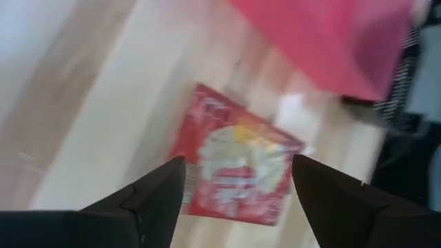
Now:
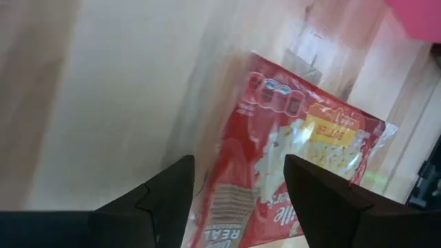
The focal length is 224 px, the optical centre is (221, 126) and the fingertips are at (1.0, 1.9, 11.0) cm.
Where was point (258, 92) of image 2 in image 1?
[201, 103]
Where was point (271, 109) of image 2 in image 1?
[210, 116]
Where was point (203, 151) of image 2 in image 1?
[165, 138]
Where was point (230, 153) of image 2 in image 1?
[182, 140]
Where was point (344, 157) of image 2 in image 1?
[269, 159]
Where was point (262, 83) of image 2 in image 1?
[204, 99]
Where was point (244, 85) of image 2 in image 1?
[193, 98]
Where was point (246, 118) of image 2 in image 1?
[193, 119]
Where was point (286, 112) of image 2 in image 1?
[221, 119]
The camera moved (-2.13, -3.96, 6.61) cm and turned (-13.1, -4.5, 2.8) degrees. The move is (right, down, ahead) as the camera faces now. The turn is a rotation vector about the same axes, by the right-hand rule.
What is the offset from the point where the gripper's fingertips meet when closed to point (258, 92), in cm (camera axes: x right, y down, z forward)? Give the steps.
Same point in image 1: (201, 103)
Lens distortion: small
Corrected for the turn = (201, 103) rotated by (13.1, 4.5, -2.8) degrees = (216, 50)
Shift in x = 216 - 258 = -42 px
Pixels from centre = 216 - 221 = -5 px
Depth = (focal length · move right - pixels from centre · move ahead) / shift = (224 · (-2.13) - (-5) · 6.61) / (-42) = (-477.12 - (-33.05)) / (-42) = -444.07 / (-42) = 10.6 cm
Right of the camera = (x - centre x) · depth / focal length = (258 - 221) · 10.6 / 224 = 1.8 cm
Down from the camera = (y - centre y) · depth / focal length = (92 - 126) · 10.6 / 224 = -1.6 cm
Offset = (right, down, depth) - fingertips = (1.8, -1.6, 10.6) - (1.0, 1.9, 11.0) = (0.8, -3.5, -0.4) cm
Between the fingers? no
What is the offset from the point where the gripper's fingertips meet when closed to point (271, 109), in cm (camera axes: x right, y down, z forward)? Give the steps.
Same point in image 1: (210, 116)
Lens distortion: small
Corrected for the turn = (210, 116) rotated by (13.1, 4.5, -2.8) degrees = (226, 63)
Shift in y = 63 - 109 = -46 px
Pixels from centre = 63 - 126 = -63 px
Depth = (focal length · move down - pixels from centre · move ahead) / shift = (224 · (-3.96) - (-63) · 6.61) / (-46) = (-887.04 - (-416.43)) / (-46) = -470.61 / (-46) = 10.2 cm
Right of the camera = (x - centre x) · depth / focal length = (271 - 221) · 10.2 / 224 = 2.3 cm
Down from the camera = (y - centre y) · depth / focal length = (109 - 126) · 10.2 / 224 = -0.8 cm
Offset = (right, down, depth) - fingertips = (2.3, -0.8, 10.2) - (1.0, 1.9, 11.0) = (1.3, -2.7, -0.8) cm
Between the fingers? no
